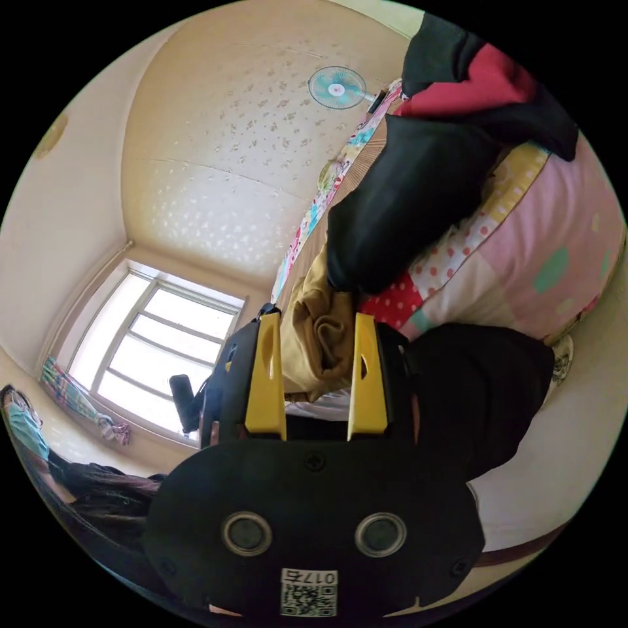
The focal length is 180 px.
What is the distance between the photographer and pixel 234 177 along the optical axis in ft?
4.570

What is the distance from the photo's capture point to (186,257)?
2.143 m

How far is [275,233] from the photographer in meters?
1.887

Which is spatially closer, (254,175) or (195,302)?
(254,175)

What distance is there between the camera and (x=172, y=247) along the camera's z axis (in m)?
2.003

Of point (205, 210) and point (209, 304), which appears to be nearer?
point (205, 210)

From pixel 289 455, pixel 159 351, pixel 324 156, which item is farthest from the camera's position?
pixel 159 351

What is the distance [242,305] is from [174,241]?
1350mm

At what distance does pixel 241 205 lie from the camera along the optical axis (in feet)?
5.367

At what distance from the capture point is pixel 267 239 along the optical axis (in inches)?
76.78

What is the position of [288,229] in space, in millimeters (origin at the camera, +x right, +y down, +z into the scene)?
(-293, -1002, 1845)

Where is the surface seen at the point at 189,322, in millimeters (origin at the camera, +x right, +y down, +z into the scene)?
(-1649, 19, 2084)

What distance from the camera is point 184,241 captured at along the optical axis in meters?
1.950

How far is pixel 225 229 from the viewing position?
6.103ft

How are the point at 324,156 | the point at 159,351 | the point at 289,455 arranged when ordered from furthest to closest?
the point at 159,351, the point at 324,156, the point at 289,455

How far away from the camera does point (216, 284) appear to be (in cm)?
224.8

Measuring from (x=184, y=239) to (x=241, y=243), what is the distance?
0.846 meters

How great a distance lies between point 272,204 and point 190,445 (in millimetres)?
2640

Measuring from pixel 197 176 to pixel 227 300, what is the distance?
5.203ft

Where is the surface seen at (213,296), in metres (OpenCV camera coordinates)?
(-1.389, -0.347, 2.279)

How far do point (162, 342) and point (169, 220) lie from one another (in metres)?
1.544

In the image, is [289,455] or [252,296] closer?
[289,455]

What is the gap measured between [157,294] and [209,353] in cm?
121.3
